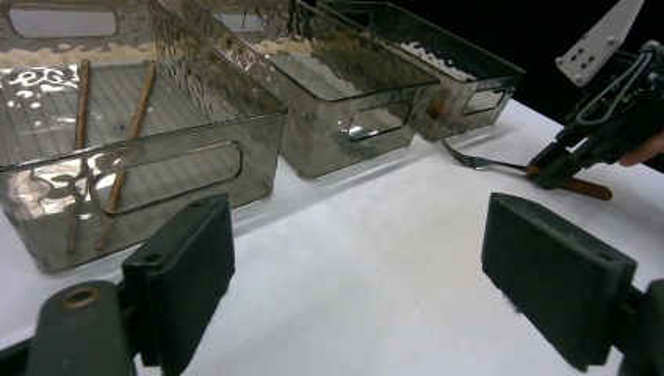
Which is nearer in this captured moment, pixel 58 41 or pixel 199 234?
pixel 199 234

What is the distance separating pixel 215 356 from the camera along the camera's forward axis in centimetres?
17.2

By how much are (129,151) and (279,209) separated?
0.117 meters

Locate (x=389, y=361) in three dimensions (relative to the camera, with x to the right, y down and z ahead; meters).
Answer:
(0.032, 0.097, 0.190)

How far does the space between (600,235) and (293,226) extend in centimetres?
30.0

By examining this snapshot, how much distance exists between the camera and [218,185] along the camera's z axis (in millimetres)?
223

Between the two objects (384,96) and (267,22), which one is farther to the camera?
(267,22)

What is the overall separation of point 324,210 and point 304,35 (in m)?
0.317

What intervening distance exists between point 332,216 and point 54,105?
0.261 metres

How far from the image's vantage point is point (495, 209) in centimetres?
9.3

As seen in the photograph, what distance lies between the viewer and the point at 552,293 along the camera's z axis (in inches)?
2.93

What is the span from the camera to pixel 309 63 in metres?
0.482

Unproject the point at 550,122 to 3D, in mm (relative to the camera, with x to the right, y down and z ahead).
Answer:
(342, -102, 528)

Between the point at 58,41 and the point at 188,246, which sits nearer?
the point at 188,246

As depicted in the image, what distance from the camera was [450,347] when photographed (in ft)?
0.672

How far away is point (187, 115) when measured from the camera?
324 mm

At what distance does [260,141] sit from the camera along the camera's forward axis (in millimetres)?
223

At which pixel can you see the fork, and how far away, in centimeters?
[479,162], 37.6 centimeters
